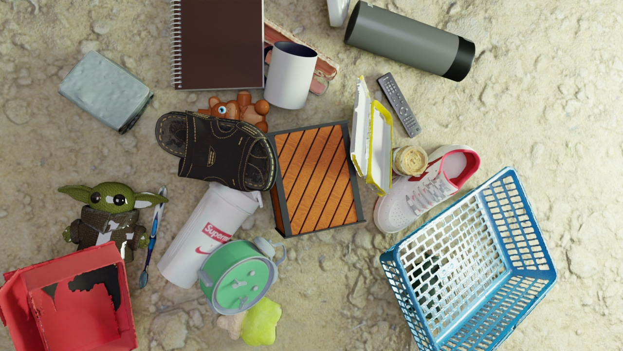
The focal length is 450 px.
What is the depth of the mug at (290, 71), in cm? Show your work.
Edges: (296, 43), (281, 108)
Real size across the line of sight ~ 12.0 cm
Size in the image = sqrt((296 - 281)**2 + (108 - 43)**2) = 67 px
Depth = focal length * real size / size in the image = 450 * 12.0 / 67 = 80.6 cm
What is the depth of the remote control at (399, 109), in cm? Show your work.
Edges: (382, 75), (416, 135)
Real size across the line of sight ~ 13.6 cm
Size in the image = sqrt((416 - 382)**2 + (135 - 75)**2) = 69 px
Depth = focal length * real size / size in the image = 450 * 13.6 / 69 = 88.7 cm
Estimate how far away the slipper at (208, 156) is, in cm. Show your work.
Edges: (156, 139), (275, 162)
Real size across the line of sight ~ 19.9 cm
Size in the image = sqrt((275 - 156)**2 + (162 - 139)**2) = 121 px
Depth = focal length * real size / size in the image = 450 * 19.9 / 121 = 74.0 cm
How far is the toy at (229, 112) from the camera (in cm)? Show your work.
Edges: (197, 109), (267, 130)
Real size across the line of sight ~ 13.2 cm
Size in the image = sqrt((267 - 197)**2 + (130 - 109)**2) = 73 px
Depth = focal length * real size / size in the image = 450 * 13.2 / 73 = 81.4 cm
